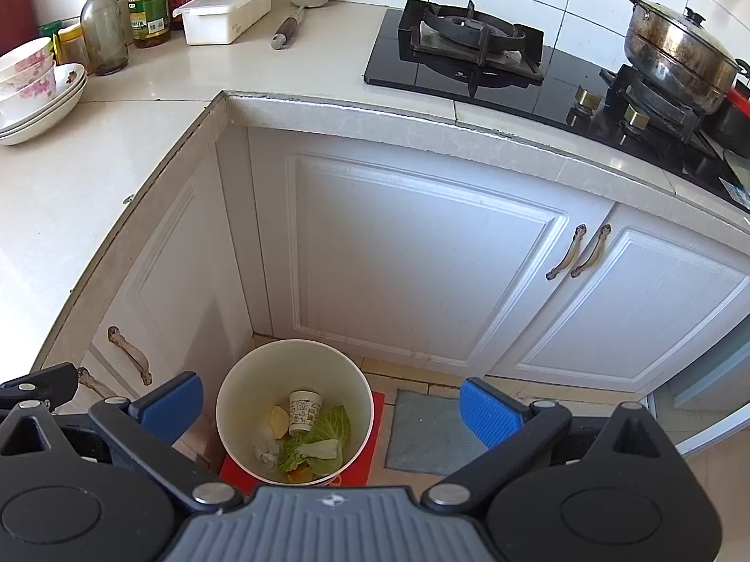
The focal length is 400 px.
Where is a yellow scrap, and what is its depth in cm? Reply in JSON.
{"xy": [280, 420], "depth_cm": 80.3}
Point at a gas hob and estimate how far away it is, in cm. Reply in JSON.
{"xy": [480, 46], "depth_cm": 52.7}
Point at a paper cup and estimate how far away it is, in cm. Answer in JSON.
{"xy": [305, 410], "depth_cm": 77.4}
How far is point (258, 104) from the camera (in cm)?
46.7
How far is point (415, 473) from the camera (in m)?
0.96
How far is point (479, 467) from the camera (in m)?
0.06
